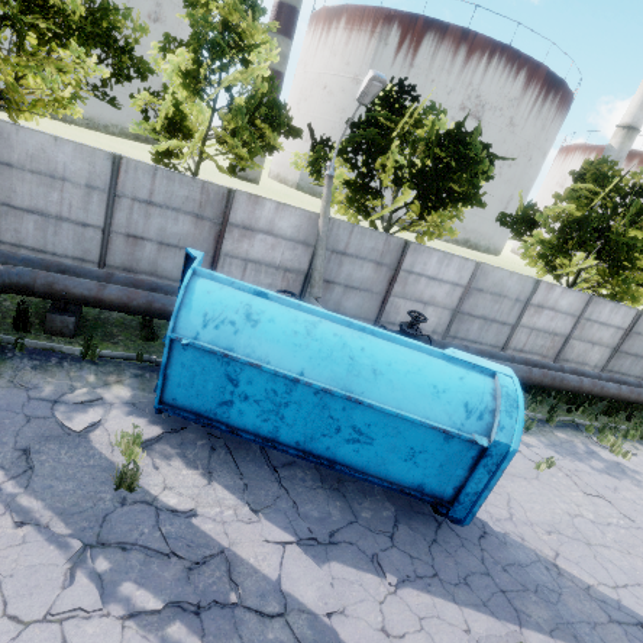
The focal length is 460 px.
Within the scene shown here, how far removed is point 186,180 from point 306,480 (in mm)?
8378

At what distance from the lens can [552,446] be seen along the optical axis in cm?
1306

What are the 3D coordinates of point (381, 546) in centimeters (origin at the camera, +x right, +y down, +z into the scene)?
(93, 354, 701)

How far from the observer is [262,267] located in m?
13.9

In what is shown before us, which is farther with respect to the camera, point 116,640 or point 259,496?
point 259,496

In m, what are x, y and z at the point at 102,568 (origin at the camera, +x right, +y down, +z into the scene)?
(-2.59, 2.91, 5.10)

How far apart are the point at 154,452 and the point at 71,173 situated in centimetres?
775

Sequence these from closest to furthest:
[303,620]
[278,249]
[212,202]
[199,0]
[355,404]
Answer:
[303,620]
[355,404]
[212,202]
[278,249]
[199,0]

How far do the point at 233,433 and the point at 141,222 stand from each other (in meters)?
7.35

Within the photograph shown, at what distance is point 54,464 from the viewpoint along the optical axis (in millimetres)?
6269

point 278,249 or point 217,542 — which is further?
point 278,249

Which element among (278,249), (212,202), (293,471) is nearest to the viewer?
(293,471)

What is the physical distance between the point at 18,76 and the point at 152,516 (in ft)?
45.3

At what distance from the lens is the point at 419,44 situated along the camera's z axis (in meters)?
78.4

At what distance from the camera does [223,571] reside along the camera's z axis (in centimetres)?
558

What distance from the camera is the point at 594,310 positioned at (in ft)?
62.7

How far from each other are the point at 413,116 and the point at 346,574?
16918 millimetres

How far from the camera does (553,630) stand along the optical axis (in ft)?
21.5

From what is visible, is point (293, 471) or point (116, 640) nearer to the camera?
point (116, 640)

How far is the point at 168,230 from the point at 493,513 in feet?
34.0

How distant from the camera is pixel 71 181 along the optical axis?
11.4 m

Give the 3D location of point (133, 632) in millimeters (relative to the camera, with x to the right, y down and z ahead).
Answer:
(-1990, 3291, 4547)

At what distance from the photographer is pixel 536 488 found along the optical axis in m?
10.4
